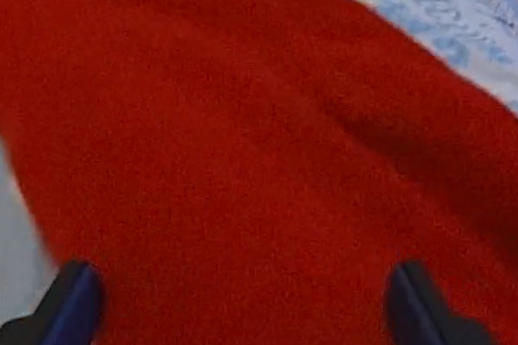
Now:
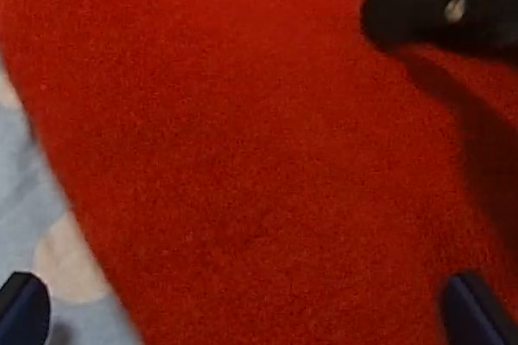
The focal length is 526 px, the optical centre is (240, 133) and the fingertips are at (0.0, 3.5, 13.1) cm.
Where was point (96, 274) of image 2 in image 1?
out of view
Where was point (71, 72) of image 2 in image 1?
[78, 184]
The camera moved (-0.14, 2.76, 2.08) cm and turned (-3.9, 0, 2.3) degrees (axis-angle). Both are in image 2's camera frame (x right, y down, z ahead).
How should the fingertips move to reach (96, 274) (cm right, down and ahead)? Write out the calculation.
Same point in image 1: out of view, so can't triangulate
Depth by eye ~ 13.4 cm
Right of the camera ~ -3.9 cm
Down from the camera ~ 3.8 cm
Offset = (right, down, depth) - fingertips = (-3.9, 3.8, 13.4) - (0.0, 3.5, 13.1) = (-3.9, 0.3, 0.3) cm
Is that point where the fingertips would close? maybe
